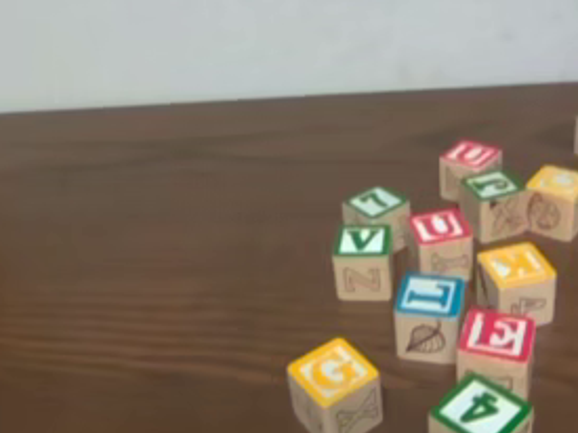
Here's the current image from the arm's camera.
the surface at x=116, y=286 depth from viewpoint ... 42 cm
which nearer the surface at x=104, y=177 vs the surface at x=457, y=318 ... the surface at x=457, y=318
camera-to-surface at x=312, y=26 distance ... 60 cm
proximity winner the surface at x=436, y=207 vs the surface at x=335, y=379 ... the surface at x=335, y=379
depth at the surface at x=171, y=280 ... 42 cm
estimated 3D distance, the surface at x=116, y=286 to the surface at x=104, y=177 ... 15 cm
